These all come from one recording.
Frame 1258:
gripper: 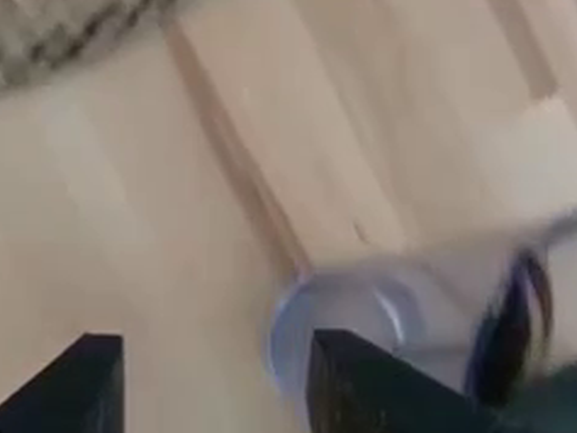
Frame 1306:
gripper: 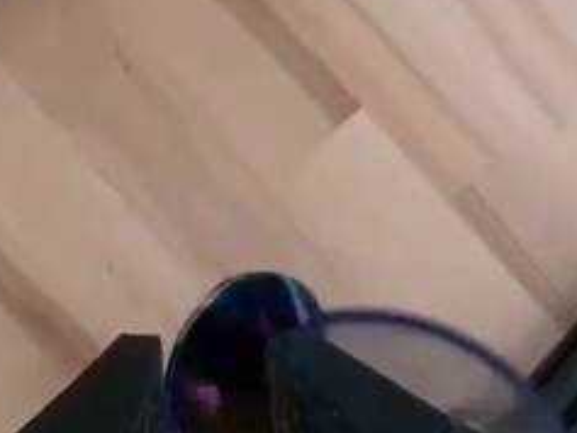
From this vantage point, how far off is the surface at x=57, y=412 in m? 0.075
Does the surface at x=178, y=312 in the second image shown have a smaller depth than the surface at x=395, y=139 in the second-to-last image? yes
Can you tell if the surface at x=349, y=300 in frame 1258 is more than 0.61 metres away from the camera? no
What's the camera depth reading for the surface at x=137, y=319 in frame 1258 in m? 0.283
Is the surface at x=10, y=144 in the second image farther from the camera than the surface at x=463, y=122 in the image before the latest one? no
